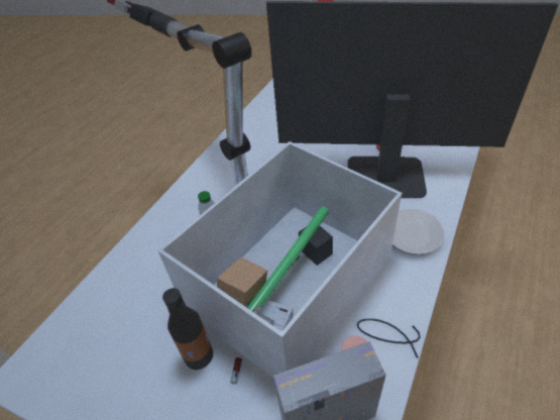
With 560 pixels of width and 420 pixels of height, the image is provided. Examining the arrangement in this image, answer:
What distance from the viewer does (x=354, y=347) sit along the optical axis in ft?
2.353

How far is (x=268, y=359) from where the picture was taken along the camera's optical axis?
2.731 ft

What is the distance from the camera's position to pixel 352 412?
2.489 feet

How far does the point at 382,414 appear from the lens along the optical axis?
823mm

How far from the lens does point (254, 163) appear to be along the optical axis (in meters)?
1.343

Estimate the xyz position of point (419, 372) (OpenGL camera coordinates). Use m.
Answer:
(0.485, -0.565, -1.511)

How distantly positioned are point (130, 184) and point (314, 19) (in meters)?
1.587

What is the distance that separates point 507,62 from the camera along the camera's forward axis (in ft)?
3.166

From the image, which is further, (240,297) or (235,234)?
(235,234)

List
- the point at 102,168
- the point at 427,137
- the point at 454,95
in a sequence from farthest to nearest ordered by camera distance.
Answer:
the point at 102,168
the point at 427,137
the point at 454,95

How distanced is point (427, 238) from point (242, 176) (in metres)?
0.496

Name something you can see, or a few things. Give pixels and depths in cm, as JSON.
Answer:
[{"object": "plate", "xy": [418, 231], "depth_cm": 111.1}, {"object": "box", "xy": [329, 394], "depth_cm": 67.0}, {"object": "bottle", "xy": [187, 331], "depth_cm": 81.1}]

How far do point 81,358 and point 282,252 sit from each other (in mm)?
484

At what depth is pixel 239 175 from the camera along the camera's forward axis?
113.7 cm

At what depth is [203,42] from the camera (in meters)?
0.985

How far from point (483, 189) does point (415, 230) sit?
1.177 m

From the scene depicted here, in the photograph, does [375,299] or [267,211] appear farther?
[267,211]

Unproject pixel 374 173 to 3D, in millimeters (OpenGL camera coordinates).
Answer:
(275, 107, -1263)
